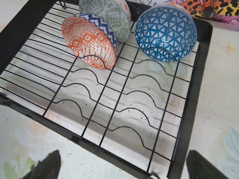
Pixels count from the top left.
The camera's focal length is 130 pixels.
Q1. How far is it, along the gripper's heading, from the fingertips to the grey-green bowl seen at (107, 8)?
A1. Roughly 28.1 cm ahead of the tips.

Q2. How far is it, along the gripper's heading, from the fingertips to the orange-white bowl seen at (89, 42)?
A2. Roughly 24.5 cm ahead of the tips.

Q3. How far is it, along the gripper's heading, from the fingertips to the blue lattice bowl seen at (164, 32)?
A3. Roughly 24.7 cm ahead of the tips.

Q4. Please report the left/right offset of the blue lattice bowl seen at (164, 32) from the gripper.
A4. My estimate is 9.6 cm to the right.

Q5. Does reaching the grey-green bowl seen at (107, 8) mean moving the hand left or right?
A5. From what I can see, left.

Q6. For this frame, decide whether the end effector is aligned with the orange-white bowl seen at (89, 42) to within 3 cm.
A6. Nope.

